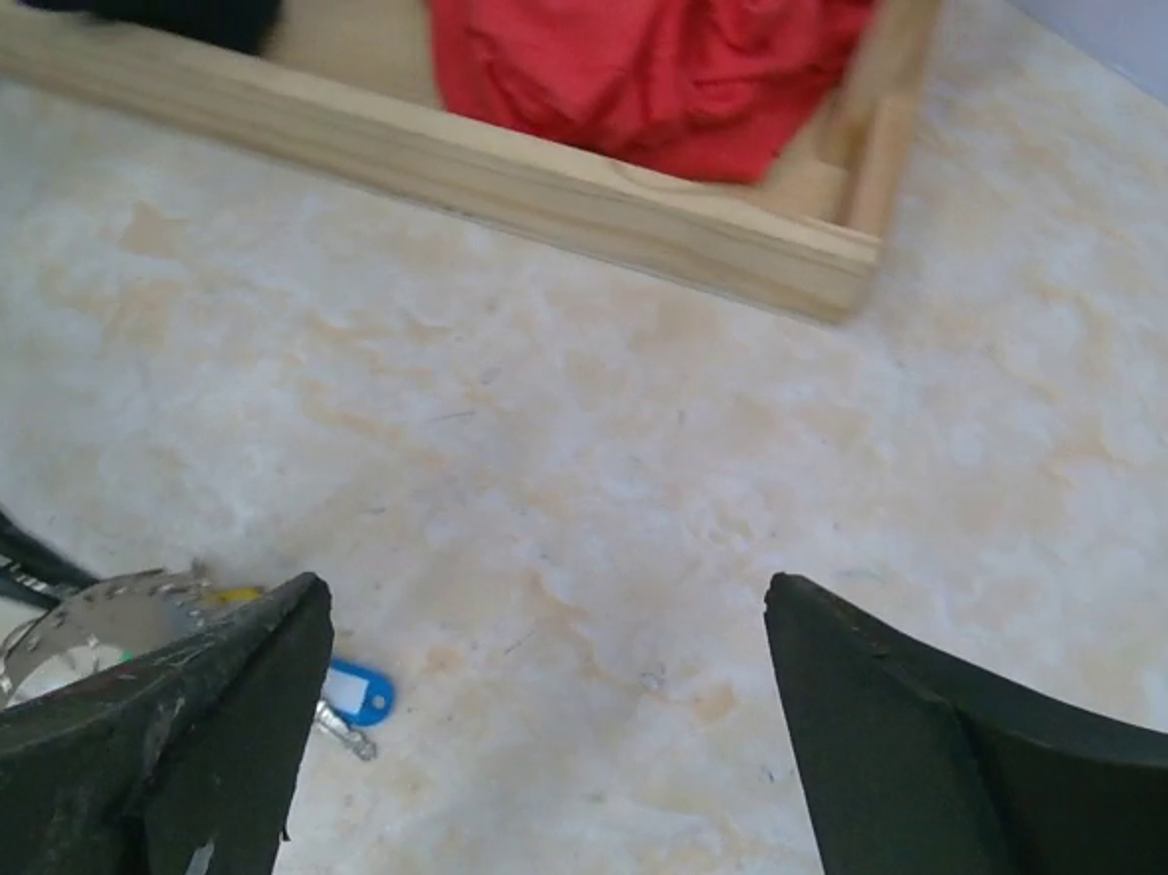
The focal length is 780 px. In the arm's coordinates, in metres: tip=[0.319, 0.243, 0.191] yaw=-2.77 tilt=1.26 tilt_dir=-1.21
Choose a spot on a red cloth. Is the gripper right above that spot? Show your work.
Red cloth: at (681, 88)
Where the gripper would land: (544, 695)
Error right in the picture ≈ 0.057 m
Error up in the picture ≈ 0.260 m
Picture right, in the arm's axes = (cos(yaw), sin(yaw)) = (cos(-2.77), sin(-2.77)) = (-0.932, -0.363)
Picture up, in the arm's axes = (-sin(yaw), cos(yaw)) = (0.363, -0.932)
Move = error right × picture right + error up × picture up = 0.057 × (-0.932, -0.363) + 0.260 × (0.363, -0.932) = (0.041, -0.263) m
Goal = tip + move = (0.319, 0.243) + (0.041, -0.263) = (0.360, -0.020) m
Length of the move = √(0.041² + (-0.263)²) = 0.266 m
Lined up (within 0.02 m)? 0.266 ≥ 0.02, so no
